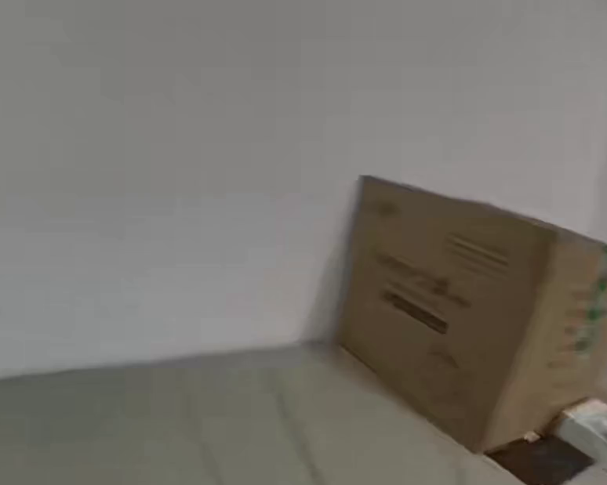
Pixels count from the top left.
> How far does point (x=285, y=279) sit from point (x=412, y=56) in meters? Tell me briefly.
Approximately 0.746 metres.
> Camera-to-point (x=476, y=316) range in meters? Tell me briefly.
0.883 metres or so.
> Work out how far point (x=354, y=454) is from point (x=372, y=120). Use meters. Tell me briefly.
Estimated: 0.871 metres.
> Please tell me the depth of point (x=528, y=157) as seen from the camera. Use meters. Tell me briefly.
Approximately 1.576 metres.
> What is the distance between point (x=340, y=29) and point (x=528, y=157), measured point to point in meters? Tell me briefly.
It comes to 0.895 metres.
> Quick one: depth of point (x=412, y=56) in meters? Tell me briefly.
The camera is 1.239 metres from point (x=412, y=56).
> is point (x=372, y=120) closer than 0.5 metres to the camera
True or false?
False
